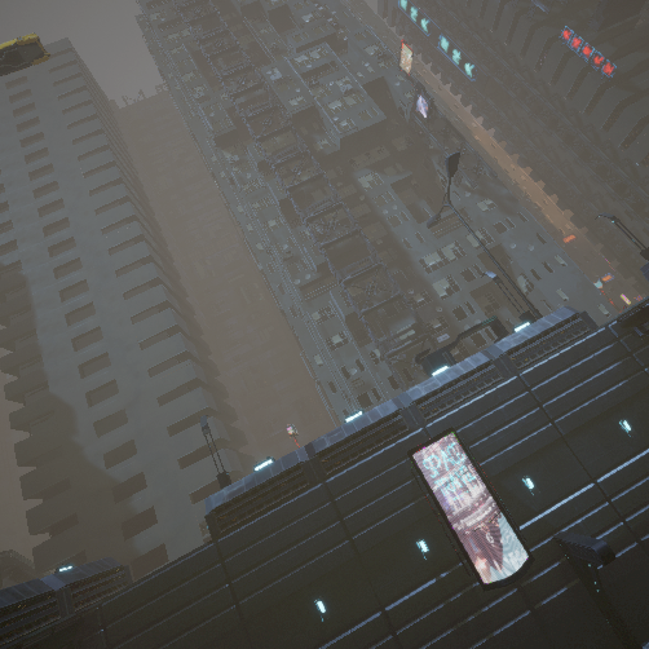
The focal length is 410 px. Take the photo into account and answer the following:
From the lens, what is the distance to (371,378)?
37804mm

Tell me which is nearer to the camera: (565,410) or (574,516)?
(574,516)

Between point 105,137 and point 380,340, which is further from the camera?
point 105,137

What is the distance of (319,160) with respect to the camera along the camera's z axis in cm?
4558

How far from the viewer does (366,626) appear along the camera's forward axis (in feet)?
63.8

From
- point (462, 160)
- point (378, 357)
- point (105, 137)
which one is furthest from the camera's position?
point (105, 137)

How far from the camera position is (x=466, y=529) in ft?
68.0

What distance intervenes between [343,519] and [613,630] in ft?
40.3

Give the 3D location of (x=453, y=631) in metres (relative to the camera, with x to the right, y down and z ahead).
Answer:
(5.69, 13.56, 19.20)

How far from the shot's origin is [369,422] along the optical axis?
23.0m

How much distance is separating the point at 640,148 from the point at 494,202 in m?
17.6

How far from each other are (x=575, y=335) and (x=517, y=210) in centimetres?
2372

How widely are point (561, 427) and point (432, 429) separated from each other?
6600 mm

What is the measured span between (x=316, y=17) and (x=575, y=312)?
52.9m

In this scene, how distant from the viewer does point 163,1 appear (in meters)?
59.5

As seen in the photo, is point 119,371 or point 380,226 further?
point 380,226

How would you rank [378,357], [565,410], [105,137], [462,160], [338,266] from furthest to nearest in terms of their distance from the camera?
[105,137] > [462,160] > [338,266] > [378,357] > [565,410]

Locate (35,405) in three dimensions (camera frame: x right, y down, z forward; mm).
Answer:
(-26923, 7428, 38698)

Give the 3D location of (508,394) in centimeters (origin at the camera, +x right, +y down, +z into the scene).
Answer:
(988, 373, 2258)

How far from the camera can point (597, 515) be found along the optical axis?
20399mm

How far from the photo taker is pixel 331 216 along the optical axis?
42.5 m

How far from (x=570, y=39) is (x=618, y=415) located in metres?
48.5

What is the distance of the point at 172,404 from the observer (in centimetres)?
3797
